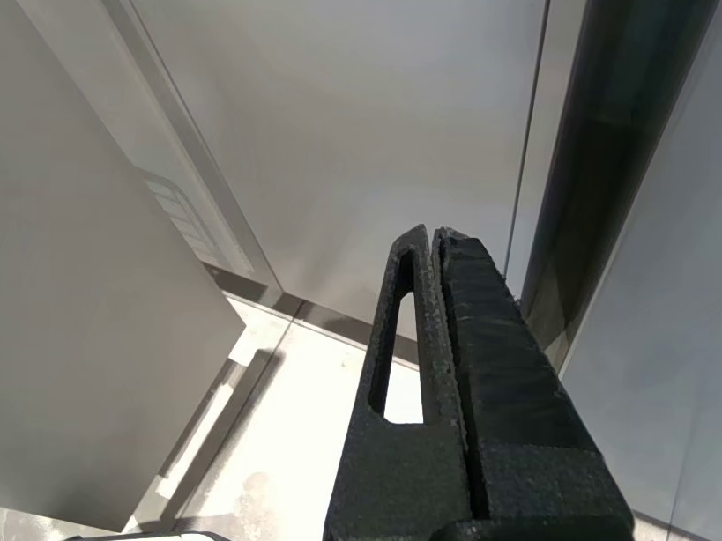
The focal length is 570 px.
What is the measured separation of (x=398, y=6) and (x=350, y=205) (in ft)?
0.742

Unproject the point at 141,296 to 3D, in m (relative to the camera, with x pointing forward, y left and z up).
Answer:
(0.608, 0.230, -0.027)

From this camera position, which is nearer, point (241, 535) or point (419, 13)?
point (419, 13)

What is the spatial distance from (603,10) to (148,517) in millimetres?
799

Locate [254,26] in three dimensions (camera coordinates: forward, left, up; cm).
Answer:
(38.5, 7.2, 16.5)

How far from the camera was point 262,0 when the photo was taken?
1.186 ft

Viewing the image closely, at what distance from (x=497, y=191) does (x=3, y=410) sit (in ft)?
1.484

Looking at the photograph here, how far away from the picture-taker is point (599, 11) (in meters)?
0.276

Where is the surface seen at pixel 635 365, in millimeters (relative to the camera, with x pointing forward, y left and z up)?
(366, -181, -63)

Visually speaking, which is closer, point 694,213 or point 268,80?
point 694,213

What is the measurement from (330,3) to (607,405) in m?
0.351

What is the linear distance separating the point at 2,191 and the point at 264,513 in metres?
0.507

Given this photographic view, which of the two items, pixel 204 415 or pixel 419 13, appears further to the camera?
pixel 204 415

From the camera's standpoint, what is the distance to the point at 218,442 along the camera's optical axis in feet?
2.651

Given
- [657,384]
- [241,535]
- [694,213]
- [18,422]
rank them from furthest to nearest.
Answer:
[241,535] → [18,422] → [657,384] → [694,213]

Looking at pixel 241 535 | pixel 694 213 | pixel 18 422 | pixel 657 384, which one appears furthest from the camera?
pixel 241 535

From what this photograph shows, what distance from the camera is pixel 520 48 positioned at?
0.310 metres

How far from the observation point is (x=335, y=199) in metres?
0.527

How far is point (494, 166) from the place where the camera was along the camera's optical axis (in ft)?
1.296

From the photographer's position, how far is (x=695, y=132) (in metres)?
0.212

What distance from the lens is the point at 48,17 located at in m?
0.486

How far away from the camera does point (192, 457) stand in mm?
804

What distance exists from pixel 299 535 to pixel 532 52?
2.100ft
